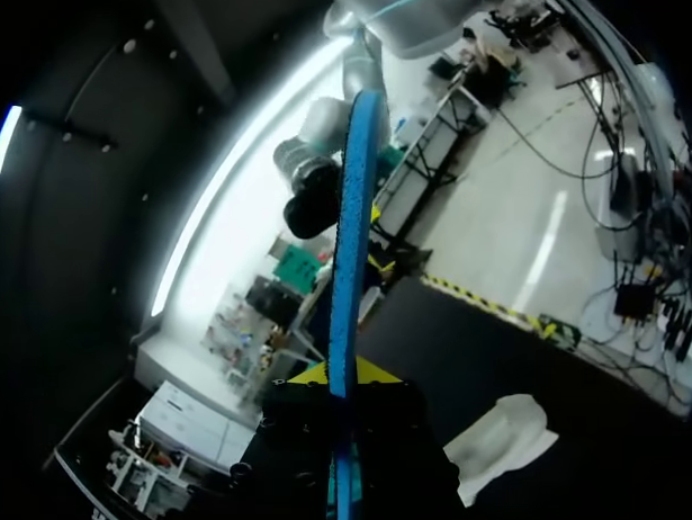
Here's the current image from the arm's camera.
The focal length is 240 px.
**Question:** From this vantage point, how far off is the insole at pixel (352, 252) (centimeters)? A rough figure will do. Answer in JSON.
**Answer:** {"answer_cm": 7}

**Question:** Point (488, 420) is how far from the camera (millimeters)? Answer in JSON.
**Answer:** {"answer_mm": 198}

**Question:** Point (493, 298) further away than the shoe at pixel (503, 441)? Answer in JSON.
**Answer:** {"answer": true}

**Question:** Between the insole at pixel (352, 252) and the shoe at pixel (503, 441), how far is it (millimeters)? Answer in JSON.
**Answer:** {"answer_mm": 278}

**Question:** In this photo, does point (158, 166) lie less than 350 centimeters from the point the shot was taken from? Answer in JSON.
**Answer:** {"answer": true}

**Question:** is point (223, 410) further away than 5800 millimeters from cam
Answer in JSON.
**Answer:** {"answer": false}

